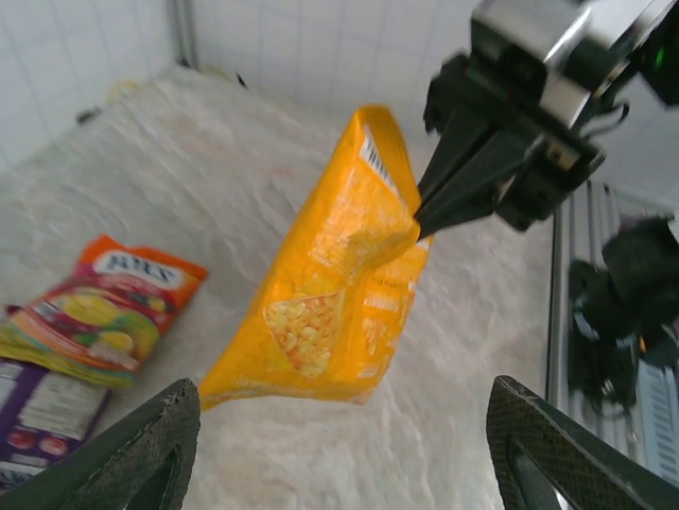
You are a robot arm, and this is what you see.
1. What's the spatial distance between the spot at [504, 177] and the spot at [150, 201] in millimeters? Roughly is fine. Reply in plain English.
~464 mm
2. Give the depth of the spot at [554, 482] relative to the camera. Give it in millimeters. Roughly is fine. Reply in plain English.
Its depth is about 67 mm.
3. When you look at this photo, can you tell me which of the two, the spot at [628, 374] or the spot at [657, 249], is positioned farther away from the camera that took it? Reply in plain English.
Farther: the spot at [628, 374]
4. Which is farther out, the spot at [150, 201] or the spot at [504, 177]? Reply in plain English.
It would be the spot at [150, 201].
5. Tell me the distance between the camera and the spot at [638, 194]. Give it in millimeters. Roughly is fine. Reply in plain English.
It's roughly 686 mm from the lens.
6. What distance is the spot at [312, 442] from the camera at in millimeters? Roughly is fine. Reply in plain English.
I'd say 379 mm.
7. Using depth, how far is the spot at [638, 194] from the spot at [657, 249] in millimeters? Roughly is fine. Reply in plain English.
They're about 363 mm apart.
